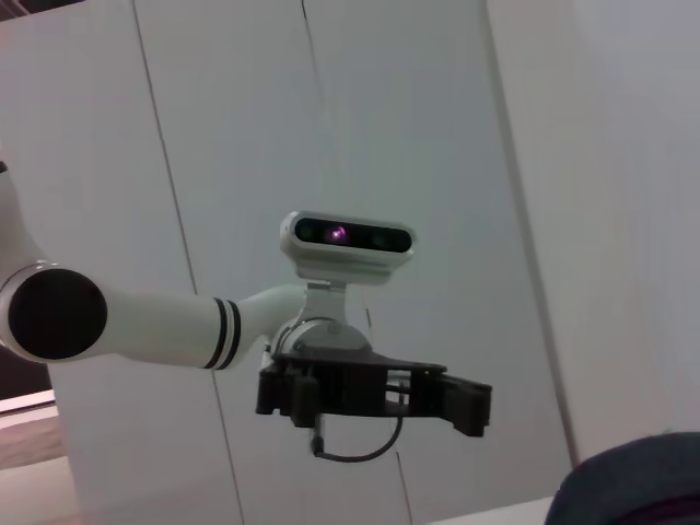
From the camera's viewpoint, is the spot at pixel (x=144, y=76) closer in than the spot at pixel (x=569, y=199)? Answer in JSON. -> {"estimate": false}
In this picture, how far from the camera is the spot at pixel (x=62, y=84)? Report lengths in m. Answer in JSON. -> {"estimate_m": 1.49}
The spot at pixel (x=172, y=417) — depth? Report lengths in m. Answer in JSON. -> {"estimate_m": 1.51}
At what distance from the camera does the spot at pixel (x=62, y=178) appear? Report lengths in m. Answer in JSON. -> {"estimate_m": 1.49}
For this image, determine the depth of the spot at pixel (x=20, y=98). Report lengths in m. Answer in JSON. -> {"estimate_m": 1.49}
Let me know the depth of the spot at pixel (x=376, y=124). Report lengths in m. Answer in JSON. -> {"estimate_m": 1.45}
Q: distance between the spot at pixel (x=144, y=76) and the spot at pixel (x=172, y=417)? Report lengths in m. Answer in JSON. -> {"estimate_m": 0.77}
